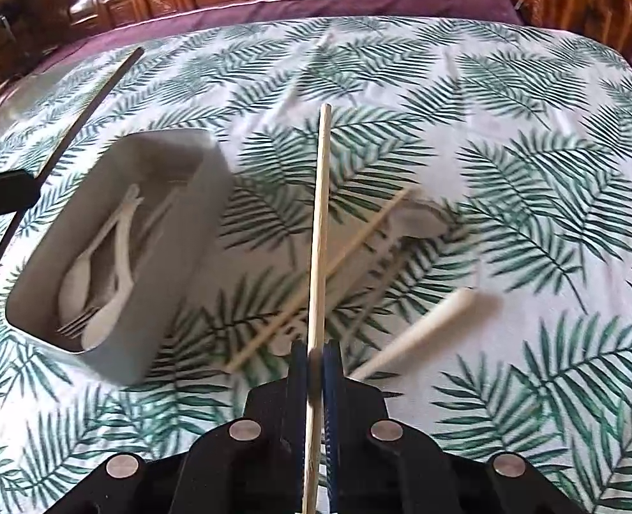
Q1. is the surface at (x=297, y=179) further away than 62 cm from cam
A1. Nope

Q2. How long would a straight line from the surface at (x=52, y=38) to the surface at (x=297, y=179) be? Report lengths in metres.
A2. 1.962

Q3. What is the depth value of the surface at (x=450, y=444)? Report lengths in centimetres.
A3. 18.7

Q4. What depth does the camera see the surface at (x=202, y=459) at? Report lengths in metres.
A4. 0.068

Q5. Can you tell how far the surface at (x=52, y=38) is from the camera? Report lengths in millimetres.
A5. 1399

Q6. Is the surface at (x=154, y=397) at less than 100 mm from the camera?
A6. Nope

